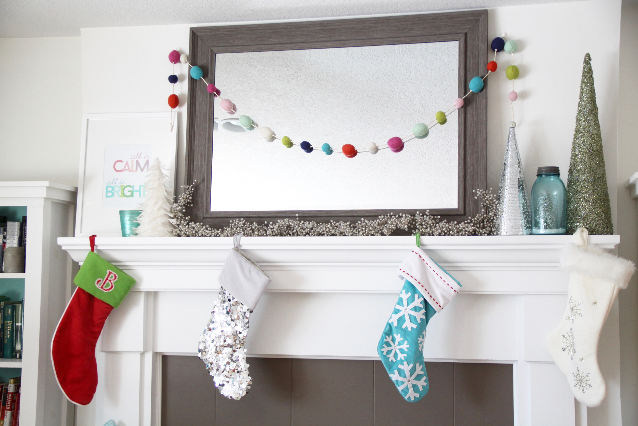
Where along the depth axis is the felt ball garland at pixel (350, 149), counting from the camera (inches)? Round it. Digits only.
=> 58
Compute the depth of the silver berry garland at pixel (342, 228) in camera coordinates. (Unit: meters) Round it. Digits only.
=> 1.42
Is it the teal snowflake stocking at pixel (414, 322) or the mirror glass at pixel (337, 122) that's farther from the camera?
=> mirror glass
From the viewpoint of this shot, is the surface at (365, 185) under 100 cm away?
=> no
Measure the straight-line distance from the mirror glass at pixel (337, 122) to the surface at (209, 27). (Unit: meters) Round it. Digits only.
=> 0.54
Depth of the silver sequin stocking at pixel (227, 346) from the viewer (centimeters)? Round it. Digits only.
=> 135
